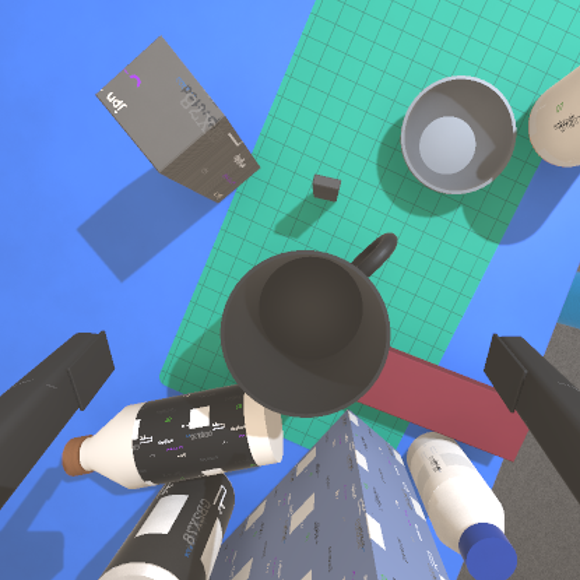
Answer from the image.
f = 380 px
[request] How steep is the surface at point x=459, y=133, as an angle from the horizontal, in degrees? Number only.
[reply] 0
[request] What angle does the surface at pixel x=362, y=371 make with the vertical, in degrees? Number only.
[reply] 0
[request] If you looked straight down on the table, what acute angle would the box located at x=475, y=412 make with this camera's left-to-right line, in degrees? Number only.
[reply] 21
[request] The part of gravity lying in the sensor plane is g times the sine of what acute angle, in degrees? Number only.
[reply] 7
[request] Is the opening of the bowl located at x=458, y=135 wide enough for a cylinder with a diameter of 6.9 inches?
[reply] No
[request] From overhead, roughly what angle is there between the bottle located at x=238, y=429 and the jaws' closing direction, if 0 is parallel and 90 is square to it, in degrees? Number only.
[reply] 12
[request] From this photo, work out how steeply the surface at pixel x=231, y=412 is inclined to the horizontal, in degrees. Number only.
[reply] 40
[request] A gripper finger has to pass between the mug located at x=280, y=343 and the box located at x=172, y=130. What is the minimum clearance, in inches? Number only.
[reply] 2.8
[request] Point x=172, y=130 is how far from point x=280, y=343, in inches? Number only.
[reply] 7.3
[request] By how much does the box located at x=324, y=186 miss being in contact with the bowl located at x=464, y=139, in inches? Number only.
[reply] 2.1
